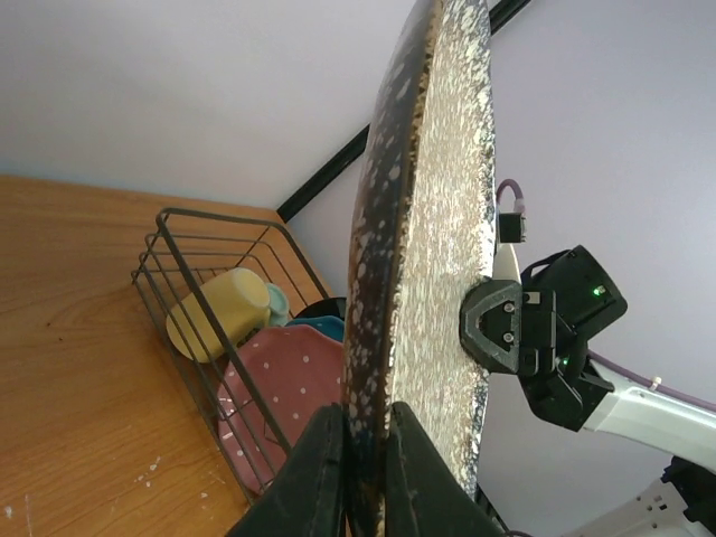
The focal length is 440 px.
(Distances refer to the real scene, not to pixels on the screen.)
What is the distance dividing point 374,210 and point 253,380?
0.395 metres

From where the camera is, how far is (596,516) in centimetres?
83.1

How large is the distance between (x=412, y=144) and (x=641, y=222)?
867mm

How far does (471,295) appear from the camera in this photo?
0.940 feet

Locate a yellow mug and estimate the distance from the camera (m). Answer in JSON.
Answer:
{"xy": [218, 313], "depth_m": 0.488}

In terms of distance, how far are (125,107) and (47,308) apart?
0.254 meters

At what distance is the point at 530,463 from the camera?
87.2 centimetres

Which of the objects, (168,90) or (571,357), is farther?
(168,90)

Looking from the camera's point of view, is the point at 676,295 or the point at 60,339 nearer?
the point at 60,339

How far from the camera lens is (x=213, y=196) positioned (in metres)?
0.809

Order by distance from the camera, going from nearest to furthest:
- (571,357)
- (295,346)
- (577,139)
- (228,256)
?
1. (571,357)
2. (295,346)
3. (228,256)
4. (577,139)

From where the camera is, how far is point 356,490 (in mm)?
78

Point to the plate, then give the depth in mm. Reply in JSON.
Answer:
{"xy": [431, 224], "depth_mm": 193}

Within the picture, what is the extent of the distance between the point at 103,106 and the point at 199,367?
0.322m

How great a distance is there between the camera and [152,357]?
489 millimetres

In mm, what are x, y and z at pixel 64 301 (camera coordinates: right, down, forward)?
(-299, 33, 447)

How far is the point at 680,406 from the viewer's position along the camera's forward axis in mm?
424

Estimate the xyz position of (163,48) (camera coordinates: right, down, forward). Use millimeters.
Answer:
(-214, -249, 488)

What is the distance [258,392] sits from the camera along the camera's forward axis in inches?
17.13

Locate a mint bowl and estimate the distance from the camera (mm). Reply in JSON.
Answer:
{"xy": [280, 302], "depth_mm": 608}
